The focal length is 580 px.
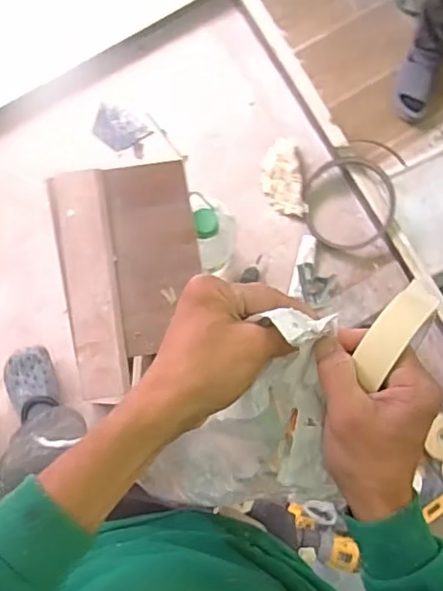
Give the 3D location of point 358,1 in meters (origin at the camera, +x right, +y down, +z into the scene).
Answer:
(0.444, -0.943, 1.935)

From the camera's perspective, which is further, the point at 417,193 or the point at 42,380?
the point at 417,193

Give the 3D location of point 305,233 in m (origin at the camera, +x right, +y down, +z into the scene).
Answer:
(0.204, -0.147, 1.409)

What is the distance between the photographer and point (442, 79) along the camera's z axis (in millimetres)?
1813

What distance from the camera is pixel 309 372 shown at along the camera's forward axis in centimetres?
38.6

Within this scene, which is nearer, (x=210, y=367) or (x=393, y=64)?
(x=210, y=367)

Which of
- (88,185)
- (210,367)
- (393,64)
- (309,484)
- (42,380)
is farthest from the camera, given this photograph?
(393,64)

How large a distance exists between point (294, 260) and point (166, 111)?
18.74 inches

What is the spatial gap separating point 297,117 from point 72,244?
0.691 metres

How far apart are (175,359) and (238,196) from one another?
1.133 m

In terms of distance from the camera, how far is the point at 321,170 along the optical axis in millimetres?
1431

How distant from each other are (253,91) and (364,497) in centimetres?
127.5

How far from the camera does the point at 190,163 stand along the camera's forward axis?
1449mm

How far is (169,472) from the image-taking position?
21.47 inches

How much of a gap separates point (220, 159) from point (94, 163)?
0.300m

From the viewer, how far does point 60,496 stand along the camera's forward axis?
317 mm

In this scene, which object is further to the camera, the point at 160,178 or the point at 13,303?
the point at 13,303

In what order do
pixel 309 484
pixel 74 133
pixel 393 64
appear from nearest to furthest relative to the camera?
pixel 309 484, pixel 74 133, pixel 393 64

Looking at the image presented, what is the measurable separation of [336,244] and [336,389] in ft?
3.613

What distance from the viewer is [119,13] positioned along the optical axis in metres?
1.889

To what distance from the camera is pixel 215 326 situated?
34.2cm

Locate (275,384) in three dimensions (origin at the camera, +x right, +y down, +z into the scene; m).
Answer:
(0.038, 0.063, 0.404)
